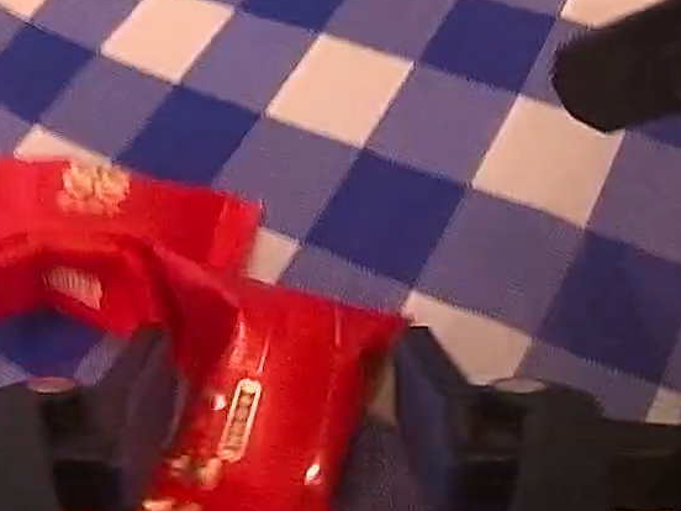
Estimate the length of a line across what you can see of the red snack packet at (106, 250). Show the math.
Actual size ≈ 3.5 cm
Edges: (106, 331), (108, 165)
Size in the image = sqrt((108 - 106)^2 + (331 - 165)^2) = 166 px
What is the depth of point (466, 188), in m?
0.200
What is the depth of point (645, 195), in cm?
18.8
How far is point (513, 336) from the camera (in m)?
0.175
